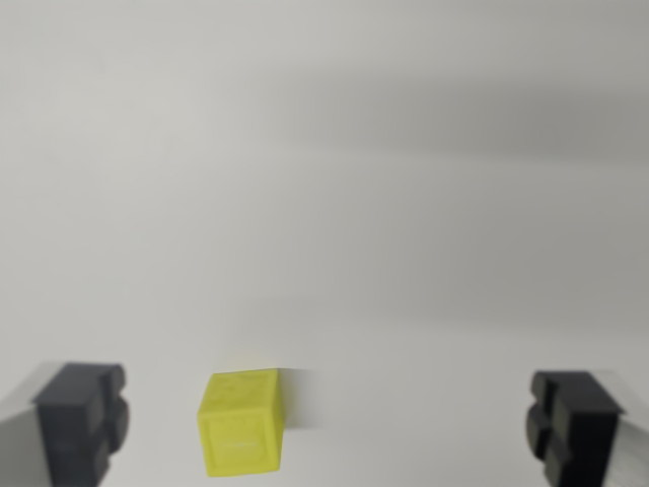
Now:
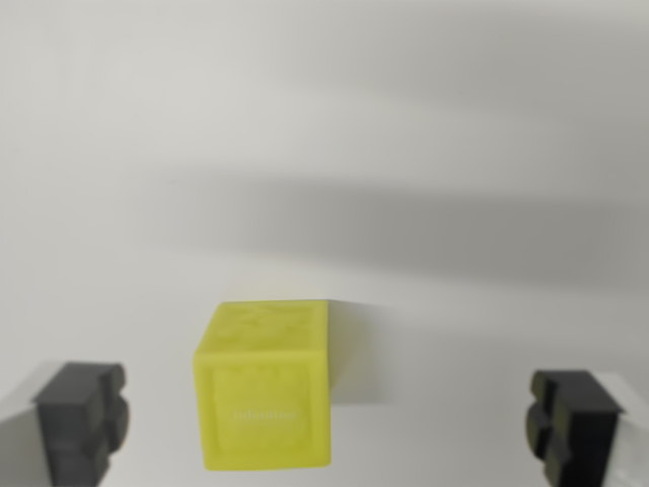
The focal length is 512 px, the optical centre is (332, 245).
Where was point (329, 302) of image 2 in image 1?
[278, 370]
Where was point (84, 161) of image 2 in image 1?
[125, 300]
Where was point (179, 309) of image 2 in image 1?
[187, 380]
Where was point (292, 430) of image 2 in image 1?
[256, 452]
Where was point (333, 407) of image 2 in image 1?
[286, 432]
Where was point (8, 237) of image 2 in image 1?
[82, 345]
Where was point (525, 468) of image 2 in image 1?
[413, 462]
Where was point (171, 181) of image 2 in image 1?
[177, 307]
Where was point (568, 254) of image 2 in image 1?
[420, 332]
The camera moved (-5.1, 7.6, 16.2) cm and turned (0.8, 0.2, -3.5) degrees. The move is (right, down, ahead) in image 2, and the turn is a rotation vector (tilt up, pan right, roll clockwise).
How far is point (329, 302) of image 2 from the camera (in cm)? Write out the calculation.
Same point in image 1: (278, 370)
Lens distortion: small
With the camera's turn undone = (278, 370) rotated by (-0.8, -0.2, 3.5) degrees = (268, 374)
Shift in y = 374 - 302 = 72 px
Pixels from centre = 374 - 245 = 129 px
Depth = (focal length * move down - pixels from centre * move ahead) / shift = (512 * 7.6 - 129 * 16.2) / 72 = (3891.2 - 2089.8) / 72 = 1801.4 / 72 = 25.0 cm
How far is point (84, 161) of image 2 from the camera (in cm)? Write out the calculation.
Same point in image 1: (125, 300)
Lens distortion: small
With the camera's turn undone = (125, 300) rotated by (-0.8, -0.2, 3.5) degrees = (119, 294)
Shift in y = 294 - 161 = 133 px
Pixels from centre = 294 - 245 = 49 px
Depth = (focal length * move down - pixels from centre * move ahead) / shift = (512 * 7.6 - 49 * 16.2) / 133 = (3891.2 - 793.8) / 133 = 3097.4 / 133 = 23.3 cm
